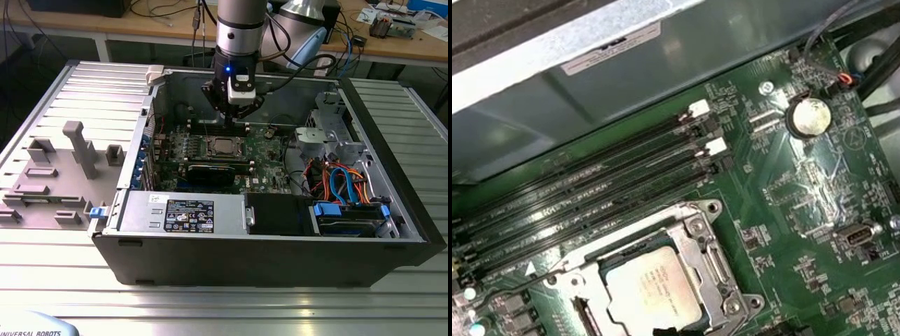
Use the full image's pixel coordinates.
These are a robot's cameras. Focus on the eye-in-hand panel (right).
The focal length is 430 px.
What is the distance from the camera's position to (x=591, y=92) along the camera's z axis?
15.8 centimetres

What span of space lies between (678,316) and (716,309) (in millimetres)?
20

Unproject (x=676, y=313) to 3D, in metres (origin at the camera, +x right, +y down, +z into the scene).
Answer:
(0.000, 0.075, 0.220)

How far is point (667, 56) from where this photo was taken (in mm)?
157

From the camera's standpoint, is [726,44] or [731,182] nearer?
[726,44]

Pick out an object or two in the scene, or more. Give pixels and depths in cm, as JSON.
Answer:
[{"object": "cpu", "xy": [654, 288], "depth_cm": 22.0}]

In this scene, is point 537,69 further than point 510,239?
No

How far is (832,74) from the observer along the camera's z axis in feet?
0.722

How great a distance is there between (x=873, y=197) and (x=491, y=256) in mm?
207

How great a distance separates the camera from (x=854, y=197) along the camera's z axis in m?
0.236

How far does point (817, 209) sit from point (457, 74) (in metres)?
0.198

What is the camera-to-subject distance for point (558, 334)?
0.225 metres

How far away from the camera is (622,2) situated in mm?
82

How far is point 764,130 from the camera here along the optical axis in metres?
0.234

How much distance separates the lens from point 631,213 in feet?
0.746

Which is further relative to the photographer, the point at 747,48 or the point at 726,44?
the point at 747,48

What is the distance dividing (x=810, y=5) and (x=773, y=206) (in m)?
0.101

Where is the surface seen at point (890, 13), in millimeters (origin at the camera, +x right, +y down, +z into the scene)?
(122, -88, 253)
